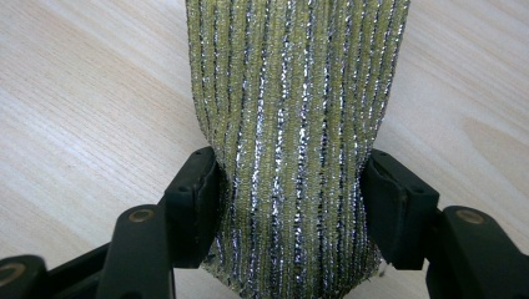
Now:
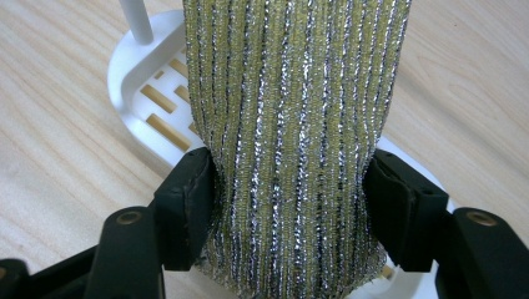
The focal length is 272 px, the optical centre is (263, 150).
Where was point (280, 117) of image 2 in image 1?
moved
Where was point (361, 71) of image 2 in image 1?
moved
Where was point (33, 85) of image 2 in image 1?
out of view
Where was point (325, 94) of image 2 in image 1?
moved
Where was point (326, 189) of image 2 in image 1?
moved
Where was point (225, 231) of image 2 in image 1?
moved
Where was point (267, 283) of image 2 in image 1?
moved
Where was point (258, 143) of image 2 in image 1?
moved
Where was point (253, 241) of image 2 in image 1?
moved
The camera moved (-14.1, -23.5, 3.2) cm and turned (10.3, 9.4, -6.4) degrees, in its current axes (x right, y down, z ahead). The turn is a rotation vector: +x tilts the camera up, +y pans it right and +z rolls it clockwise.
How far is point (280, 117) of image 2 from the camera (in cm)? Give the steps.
In image 1: it moved, so can't triangulate
Depth by eye ≈ 7.4 cm
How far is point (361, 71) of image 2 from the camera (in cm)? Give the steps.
In image 1: it moved, so can't triangulate
Depth by eye ≈ 7.5 cm
